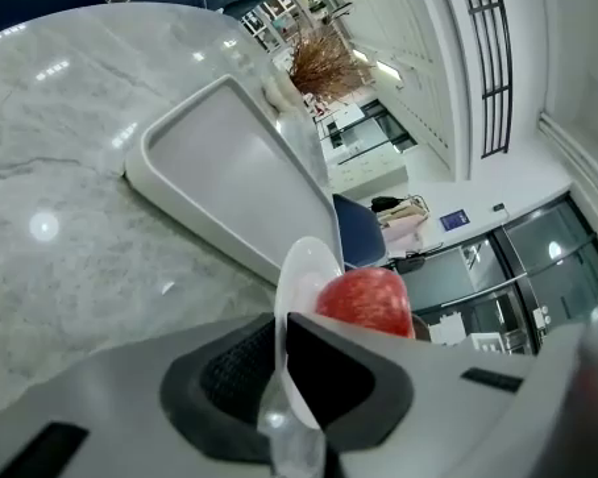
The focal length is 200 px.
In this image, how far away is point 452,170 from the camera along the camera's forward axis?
3006mm

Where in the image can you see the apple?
(366, 300)

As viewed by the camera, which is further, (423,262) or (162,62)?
(423,262)

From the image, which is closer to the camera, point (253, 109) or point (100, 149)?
point (100, 149)

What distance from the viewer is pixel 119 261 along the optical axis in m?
0.10

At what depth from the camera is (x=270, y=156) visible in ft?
1.02

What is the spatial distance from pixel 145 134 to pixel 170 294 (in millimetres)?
118

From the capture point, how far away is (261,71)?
0.48 meters

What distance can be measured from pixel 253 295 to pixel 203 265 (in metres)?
0.07

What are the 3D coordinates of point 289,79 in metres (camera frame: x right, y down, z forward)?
(-0.017, -0.380, 0.390)

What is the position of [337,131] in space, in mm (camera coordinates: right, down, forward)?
(1071, -2828, 4787)

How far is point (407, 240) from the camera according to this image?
3009 millimetres

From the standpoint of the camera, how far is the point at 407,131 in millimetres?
4123

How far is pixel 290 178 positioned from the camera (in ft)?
1.16

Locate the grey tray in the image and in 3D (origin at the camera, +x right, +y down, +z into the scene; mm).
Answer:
(229,169), at (-81, -82, 216)

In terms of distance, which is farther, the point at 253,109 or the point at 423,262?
the point at 423,262

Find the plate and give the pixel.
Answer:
(300, 282)

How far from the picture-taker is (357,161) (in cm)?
400.7

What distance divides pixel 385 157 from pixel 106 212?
4.32m

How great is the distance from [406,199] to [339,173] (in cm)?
161.1
